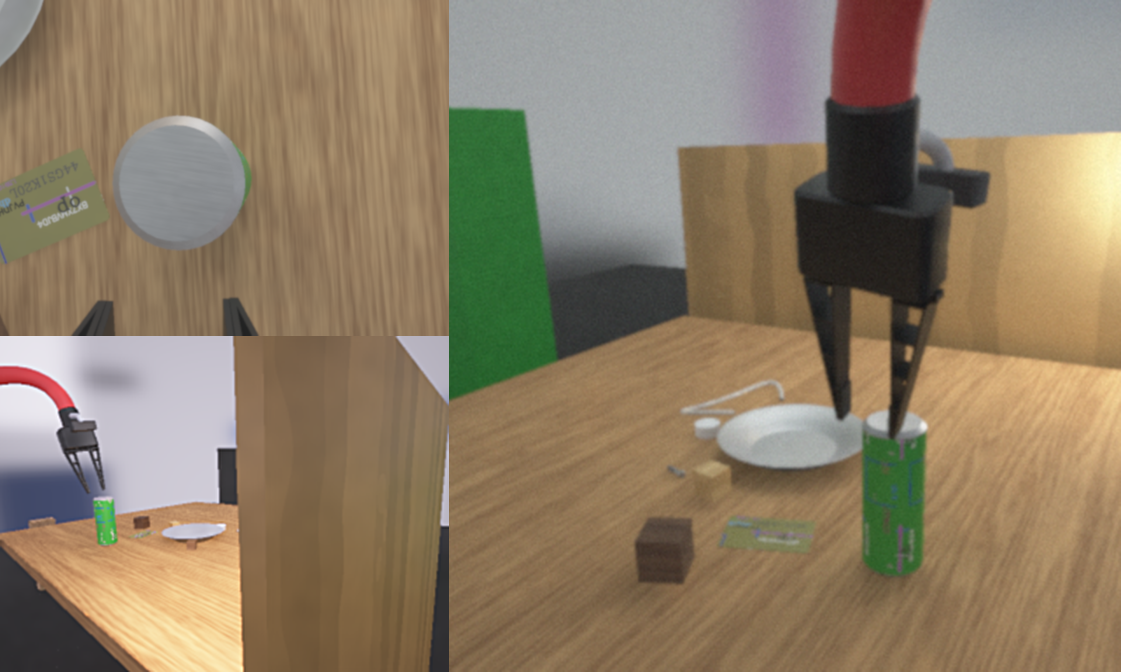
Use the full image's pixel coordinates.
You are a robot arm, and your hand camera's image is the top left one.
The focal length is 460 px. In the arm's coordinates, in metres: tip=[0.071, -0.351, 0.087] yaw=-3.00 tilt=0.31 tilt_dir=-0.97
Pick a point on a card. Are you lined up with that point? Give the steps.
Card: at (42, 205)
Going straight down, the gripper lands at: (212, 249)
Error right in the image ~ -0.119 m
Error up in the image ~ 0.029 m
Image right, in the arm's axes = (cos(yaw), sin(yaw)) = (cos(-3.00), sin(-3.00)) = (-0.990, -0.141)
Image up, in the arm's axes = (-sin(yaw), cos(yaw)) = (0.141, -0.990)
Move = error right * image right + error up * image up = -0.119 * (-0.990, -0.141) + 0.029 * (0.141, -0.990) = (0.122, -0.012) m
Goal = tip + move = (0.071, -0.351) + (0.122, -0.012) = (0.193, -0.363) m
Length of the move = sqrt(0.122**2 + (-0.012)**2) = 0.123 m
Lined up (within 0.02 m)? 0.123 >= 0.02, so no
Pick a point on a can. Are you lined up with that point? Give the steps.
Can: at (180, 183)
Going straight down, the gripper lands at: (212, 249)
Error right in the image ~ 0.003 m
Error up in the image ~ 0.046 m
Image right, in the arm's axes = (cos(yaw), sin(yaw)) = (cos(-3.00), sin(-3.00)) = (-0.990, -0.141)
Image up, in the arm's axes = (-sin(yaw), cos(yaw)) = (0.141, -0.990)
Move = error right * image right + error up * image up = 0.003 * (-0.990, -0.141) + 0.046 * (0.141, -0.990) = (0.004, -0.046) m
Goal = tip + move = (0.071, -0.351) + (0.004, -0.046) = (0.075, -0.397) m
Length of the move = sqrt(0.004**2 + (-0.046)**2) = 0.046 m
Lined up (within 0.02 m)? 0.046 >= 0.02, so no
